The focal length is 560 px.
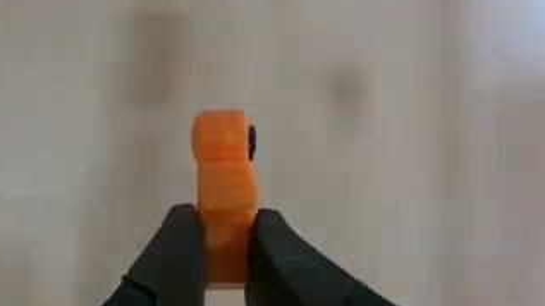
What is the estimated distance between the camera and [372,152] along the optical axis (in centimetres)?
20.3

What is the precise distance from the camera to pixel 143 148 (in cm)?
17.6

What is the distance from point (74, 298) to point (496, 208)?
0.492ft

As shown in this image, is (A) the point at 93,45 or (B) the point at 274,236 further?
(A) the point at 93,45

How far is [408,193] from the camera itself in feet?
0.673

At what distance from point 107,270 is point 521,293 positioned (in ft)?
0.479

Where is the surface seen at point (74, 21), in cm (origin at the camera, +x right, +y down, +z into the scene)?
(-6.4, -4.3, 17.4)

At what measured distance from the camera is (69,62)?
6.77 inches

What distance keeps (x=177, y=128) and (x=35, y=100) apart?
0.151 ft

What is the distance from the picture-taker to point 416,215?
0.205 meters

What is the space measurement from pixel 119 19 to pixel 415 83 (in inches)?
4.23

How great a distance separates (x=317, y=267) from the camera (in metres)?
0.083

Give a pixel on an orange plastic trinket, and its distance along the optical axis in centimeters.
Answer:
(224, 177), 10.4 centimeters

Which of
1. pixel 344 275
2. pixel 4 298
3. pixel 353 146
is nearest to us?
pixel 344 275

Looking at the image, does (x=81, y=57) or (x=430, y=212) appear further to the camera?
(x=430, y=212)

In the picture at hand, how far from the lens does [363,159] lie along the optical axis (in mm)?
201

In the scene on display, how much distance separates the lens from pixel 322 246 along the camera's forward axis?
0.192 meters

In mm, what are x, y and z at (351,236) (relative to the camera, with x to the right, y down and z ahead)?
(26, 28, 196)
